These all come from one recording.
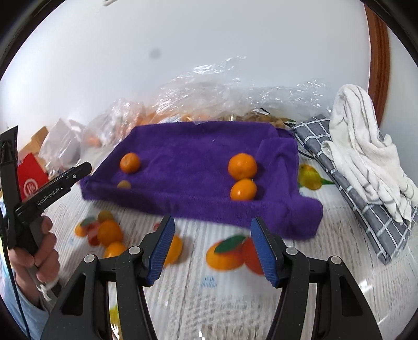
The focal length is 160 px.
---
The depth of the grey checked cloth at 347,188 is 0.181 m.
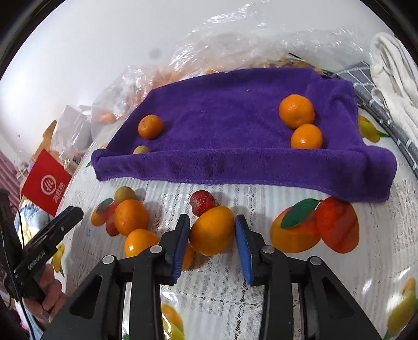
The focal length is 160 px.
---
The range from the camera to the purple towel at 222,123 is 0.210 m.
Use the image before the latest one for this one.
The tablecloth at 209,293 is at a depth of 0.140 m.
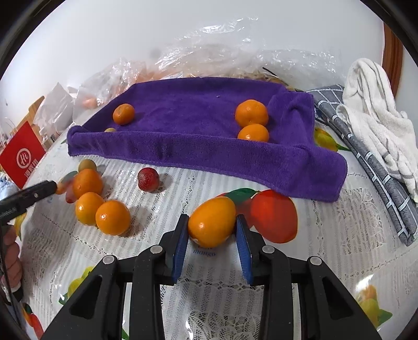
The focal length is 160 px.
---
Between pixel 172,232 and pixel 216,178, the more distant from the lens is pixel 216,178.
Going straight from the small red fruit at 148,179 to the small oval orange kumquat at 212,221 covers 0.077 m.
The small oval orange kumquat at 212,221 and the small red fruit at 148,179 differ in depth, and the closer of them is the small oval orange kumquat.
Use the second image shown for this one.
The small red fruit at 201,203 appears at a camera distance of 0.134 m.
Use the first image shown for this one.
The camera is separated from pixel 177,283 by 0.150 m.
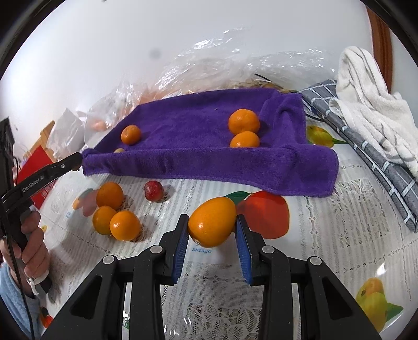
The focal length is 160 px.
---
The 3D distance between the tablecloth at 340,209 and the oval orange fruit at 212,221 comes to 0.128 m.
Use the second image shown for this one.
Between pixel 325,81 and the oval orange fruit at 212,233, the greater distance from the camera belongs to pixel 325,81.
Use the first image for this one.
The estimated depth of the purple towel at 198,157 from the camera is 0.299 m.
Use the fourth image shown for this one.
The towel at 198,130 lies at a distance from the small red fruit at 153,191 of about 0.135 m.
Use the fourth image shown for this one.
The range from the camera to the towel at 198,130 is 0.256 m.
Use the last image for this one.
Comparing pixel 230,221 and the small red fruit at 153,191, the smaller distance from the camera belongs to pixel 230,221.
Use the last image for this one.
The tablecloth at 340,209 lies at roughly 0.120 m from the camera.
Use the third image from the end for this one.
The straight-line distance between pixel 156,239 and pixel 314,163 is 0.148 m.
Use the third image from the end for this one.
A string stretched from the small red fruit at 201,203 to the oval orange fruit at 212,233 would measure 0.037 m.
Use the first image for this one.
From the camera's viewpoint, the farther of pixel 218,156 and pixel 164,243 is pixel 218,156.
